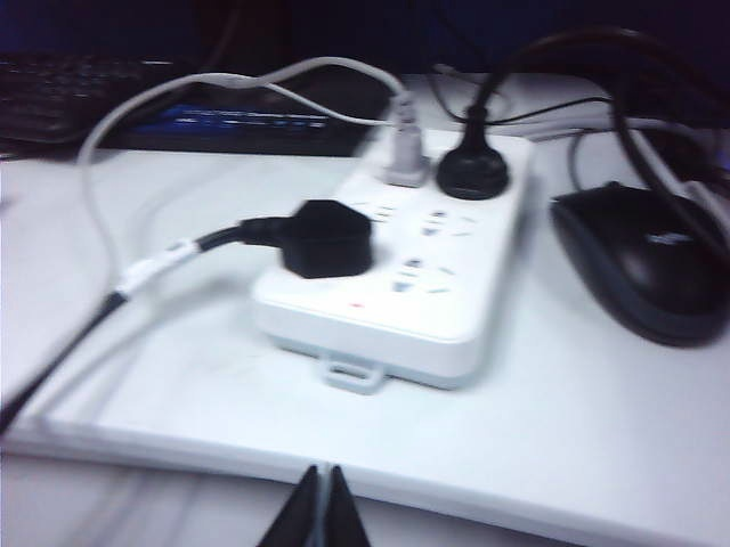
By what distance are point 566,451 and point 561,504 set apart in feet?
0.063

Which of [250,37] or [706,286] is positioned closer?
[706,286]

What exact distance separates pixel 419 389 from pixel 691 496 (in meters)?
0.091

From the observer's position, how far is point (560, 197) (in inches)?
10.77

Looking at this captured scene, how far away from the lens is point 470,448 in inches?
6.84

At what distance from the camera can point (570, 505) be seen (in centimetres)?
15.9

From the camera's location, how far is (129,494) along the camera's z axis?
0.196 meters

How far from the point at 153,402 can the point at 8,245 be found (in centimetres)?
17.2

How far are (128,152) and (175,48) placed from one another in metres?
0.236

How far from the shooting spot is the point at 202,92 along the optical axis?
0.460 metres

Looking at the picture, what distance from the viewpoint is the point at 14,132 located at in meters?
0.373

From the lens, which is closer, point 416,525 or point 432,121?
point 416,525

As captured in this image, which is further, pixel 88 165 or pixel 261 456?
pixel 88 165

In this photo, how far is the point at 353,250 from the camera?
7.69 inches

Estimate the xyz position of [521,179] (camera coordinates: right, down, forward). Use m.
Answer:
(0.081, -0.050, 0.279)

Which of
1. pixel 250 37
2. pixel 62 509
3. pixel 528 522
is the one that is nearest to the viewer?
pixel 528 522

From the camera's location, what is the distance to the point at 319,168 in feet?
1.231

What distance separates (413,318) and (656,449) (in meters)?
0.092

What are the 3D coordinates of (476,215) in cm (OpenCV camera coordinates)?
(4.9, -2.6, 24.4)

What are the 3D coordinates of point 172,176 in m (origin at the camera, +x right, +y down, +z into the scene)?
(-0.140, -0.067, 0.365)

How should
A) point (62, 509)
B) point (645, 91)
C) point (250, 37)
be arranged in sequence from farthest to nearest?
1. point (645, 91)
2. point (250, 37)
3. point (62, 509)

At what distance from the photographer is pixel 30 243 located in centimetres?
29.5
